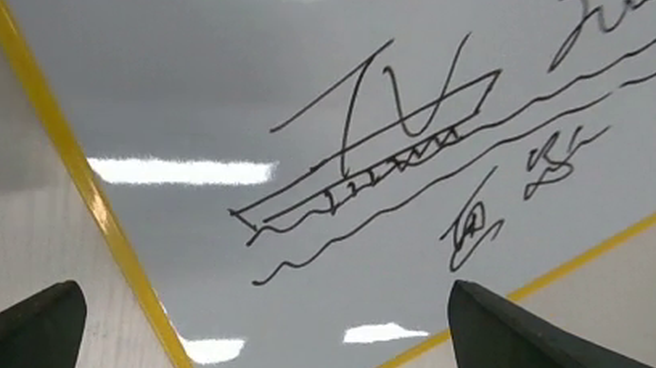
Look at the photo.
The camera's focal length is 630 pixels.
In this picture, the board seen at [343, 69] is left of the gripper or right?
Right
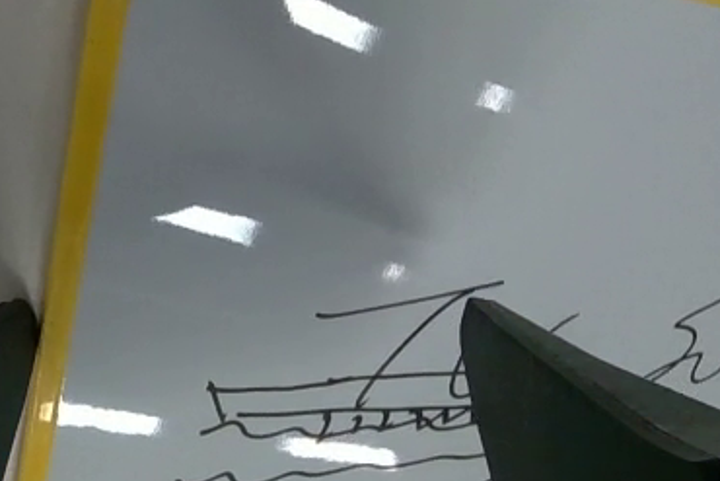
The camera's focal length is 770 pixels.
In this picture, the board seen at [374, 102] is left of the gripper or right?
Right
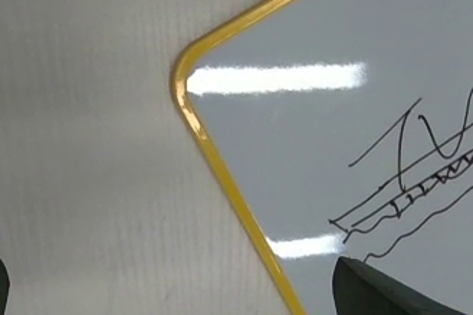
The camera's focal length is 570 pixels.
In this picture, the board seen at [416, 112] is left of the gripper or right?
Right
